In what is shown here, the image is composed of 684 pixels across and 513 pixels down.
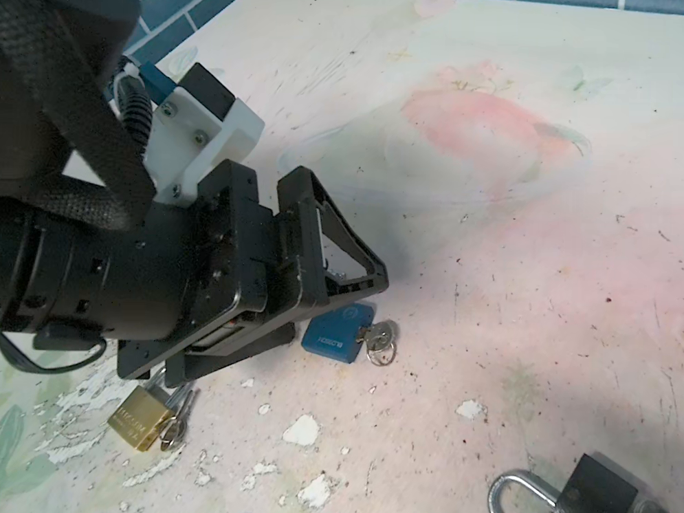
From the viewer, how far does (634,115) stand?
1.089 feet

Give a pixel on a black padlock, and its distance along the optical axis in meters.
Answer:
(592, 502), 0.193 meters

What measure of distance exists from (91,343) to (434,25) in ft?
1.49

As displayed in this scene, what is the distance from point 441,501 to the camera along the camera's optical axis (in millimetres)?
231

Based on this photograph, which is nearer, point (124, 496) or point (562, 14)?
point (124, 496)

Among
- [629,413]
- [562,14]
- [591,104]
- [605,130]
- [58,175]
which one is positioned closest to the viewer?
[58,175]

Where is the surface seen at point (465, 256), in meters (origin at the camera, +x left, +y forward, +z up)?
(-0.089, 0.315, 0.000)

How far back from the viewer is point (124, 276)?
0.641ft

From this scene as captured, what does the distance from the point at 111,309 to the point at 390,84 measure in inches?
13.88

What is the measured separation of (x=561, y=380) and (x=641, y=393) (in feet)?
0.14

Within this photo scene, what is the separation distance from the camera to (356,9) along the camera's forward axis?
0.59 metres

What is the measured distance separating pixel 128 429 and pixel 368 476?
6.27 inches

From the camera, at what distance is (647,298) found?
9.73 inches

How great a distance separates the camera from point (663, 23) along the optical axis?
38.1 centimetres

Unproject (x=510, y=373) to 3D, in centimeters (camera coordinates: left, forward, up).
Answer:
(-9.9, 25.5, -6.4)

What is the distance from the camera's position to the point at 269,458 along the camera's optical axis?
0.28m

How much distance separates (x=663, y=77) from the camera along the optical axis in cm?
34.4
